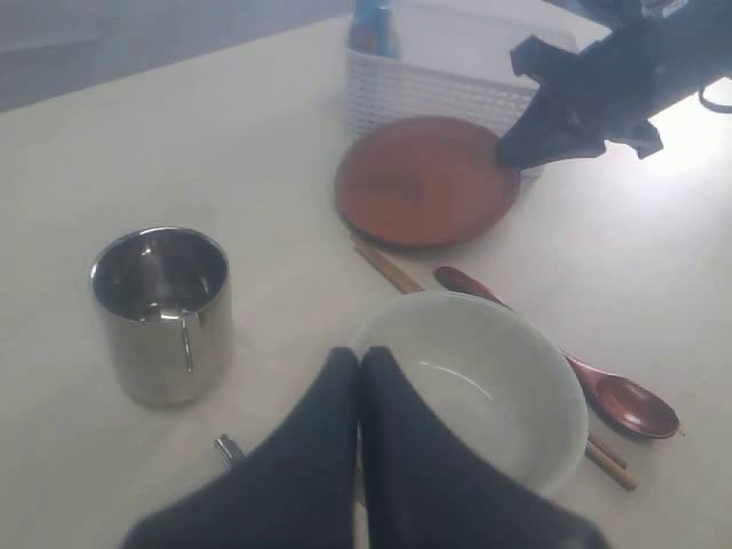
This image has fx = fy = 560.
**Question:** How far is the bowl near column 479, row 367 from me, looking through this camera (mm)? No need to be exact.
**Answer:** 353 mm

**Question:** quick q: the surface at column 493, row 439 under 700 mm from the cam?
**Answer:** yes

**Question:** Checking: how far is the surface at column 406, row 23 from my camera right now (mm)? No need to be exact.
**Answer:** 700 mm

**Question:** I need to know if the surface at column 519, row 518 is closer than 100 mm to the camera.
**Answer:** yes

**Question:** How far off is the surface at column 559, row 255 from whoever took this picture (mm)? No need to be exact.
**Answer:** 464 mm

